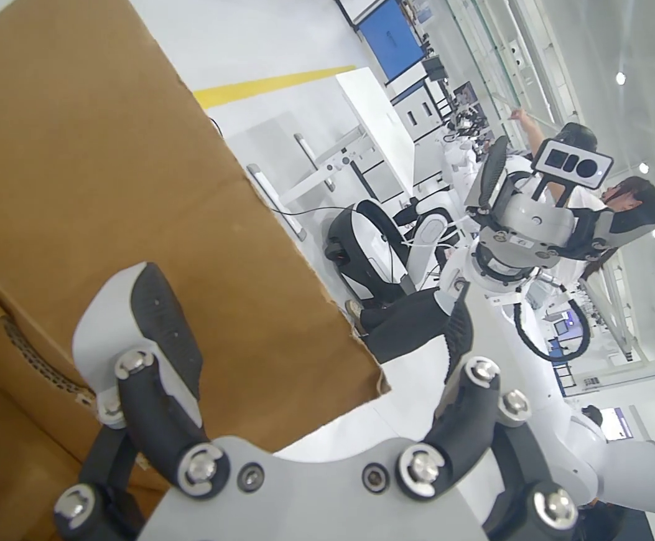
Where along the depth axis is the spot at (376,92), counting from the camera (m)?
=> 1.636
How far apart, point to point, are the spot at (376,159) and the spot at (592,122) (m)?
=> 6.911
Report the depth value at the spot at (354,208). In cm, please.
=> 185.7
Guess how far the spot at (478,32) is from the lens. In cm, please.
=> 570.6
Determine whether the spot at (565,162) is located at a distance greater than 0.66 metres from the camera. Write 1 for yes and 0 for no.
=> 0
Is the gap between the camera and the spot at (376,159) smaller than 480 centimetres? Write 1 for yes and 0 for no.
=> 1
